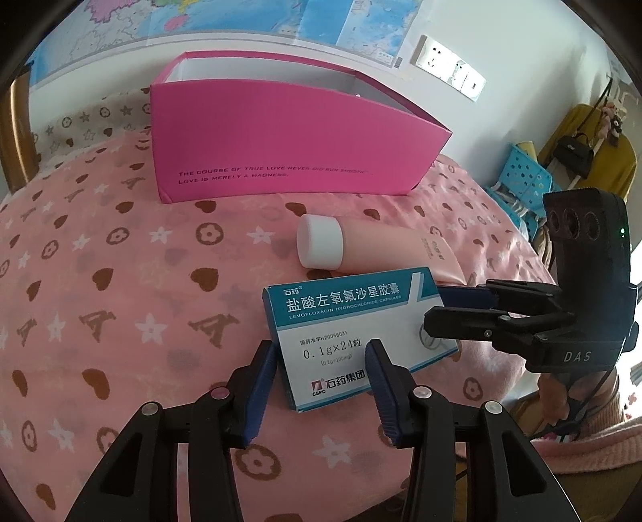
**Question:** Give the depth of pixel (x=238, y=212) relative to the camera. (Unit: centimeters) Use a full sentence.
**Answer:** The distance from the camera to pixel (x=238, y=212) is 19.1 cm.

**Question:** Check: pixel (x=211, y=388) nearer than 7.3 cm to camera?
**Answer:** No.

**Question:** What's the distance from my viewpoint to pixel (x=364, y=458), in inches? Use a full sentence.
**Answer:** In camera coordinates, pixel (x=364, y=458) has a depth of 4.3 in.

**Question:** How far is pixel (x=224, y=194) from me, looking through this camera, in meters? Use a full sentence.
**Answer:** The distance from the camera to pixel (x=224, y=194) is 0.197 m.

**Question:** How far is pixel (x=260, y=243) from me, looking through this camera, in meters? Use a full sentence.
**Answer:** The estimated depth of pixel (x=260, y=243) from the camera is 0.178 m.

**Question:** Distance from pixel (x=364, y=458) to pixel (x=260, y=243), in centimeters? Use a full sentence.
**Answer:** The estimated distance from pixel (x=364, y=458) to pixel (x=260, y=243) is 15.9 cm.

